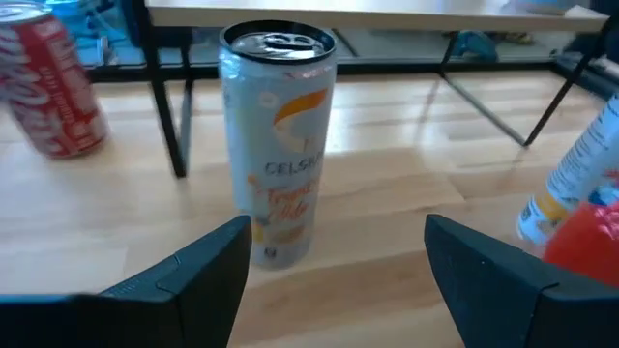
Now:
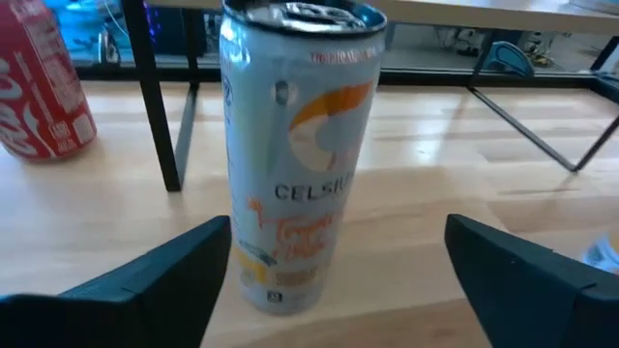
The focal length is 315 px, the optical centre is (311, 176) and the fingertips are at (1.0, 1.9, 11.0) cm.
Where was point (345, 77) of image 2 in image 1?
[309, 87]
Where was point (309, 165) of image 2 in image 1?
[289, 149]
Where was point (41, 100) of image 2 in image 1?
[64, 104]
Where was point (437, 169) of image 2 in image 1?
[407, 149]
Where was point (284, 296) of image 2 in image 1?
[278, 251]
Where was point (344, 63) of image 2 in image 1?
[308, 77]
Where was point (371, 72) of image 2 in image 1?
[328, 81]
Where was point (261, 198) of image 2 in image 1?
[255, 174]
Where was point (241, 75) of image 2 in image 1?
[237, 89]
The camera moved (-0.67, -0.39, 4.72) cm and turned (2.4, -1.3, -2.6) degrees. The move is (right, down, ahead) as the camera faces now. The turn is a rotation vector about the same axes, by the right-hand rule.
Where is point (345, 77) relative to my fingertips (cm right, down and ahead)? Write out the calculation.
Same point in image 1: (309, 87)
Lens distortion: small
Corrected for the turn = (309, 87) rotated by (-2.4, 1.3, 2.6) degrees = (320, 101)
Parallax in x = 320 - 345 = -25 px
Pixels from centre = 320 - 311 = 9 px
Depth = (focal length × move right - pixels from centre × move ahead) / parallax = (315 × (-0.67) - 9 × 4.72) / (-25) = (-211.05 - 42.48) / (-25) = -253.53 / (-25) = 10.1 cm
Right of the camera = (x - centre x) × depth / focal length = (345 - 311) × 10.1 / 315 = 1.1 cm
Down from the camera = (y - centre y) × depth / focal length = (77 - 176) × 10.1 / 315 = -3.2 cm
From the fingertips = (right, down, depth) - fingertips = (1.1, -3.2, 10.1) - (1.0, 1.9, 11.0) = (0.1, -5.1, -0.9) cm
Between the fingers? no
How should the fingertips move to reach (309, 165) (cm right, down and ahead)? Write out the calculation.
Same point in image 1: (289, 149)
Lens distortion: small
Corrected for the turn = (289, 149) rotated by (-2.4, 1.3, 2.6) degrees = (297, 161)
Parallax in x = 297 - 309 = -12 px
Pixels from centre = 297 - 311 = -14 px
Depth = (focal length × move right - pixels from centre × move ahead) / parallax = (315 × (-0.67) - (-14) × 4.72) / (-12) = (-211.05 - (-66.08)) / (-12) = -144.97 / (-12) = 12.1 cm
Right of the camera = (x - centre x) × depth / focal length = (309 - 311) × 12.1 / 315 = -0.1 cm
Down from the camera = (y - centre y) × depth / focal length = (165 - 176) × 12.1 / 315 = -0.4 cm
From the fingertips = (right, down, depth) - fingertips = (-0.1, -0.4, 12.1) - (1.0, 1.9, 11.0) = (-1.1, -2.3, 1.1) cm
Between the fingers? no
